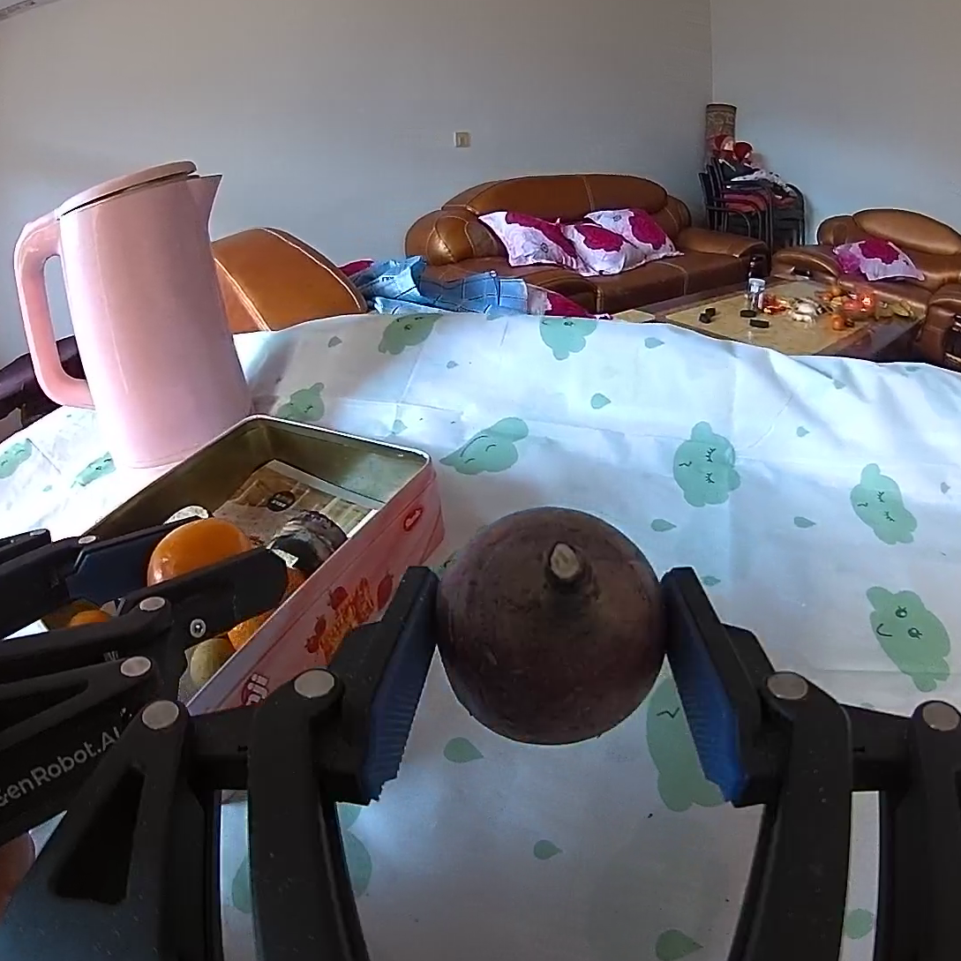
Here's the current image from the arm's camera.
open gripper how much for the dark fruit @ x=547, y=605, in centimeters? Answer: ~4.5 cm
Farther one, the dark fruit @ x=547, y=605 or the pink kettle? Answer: the pink kettle
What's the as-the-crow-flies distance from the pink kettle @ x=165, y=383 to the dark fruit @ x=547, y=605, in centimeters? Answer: ~36.7 cm
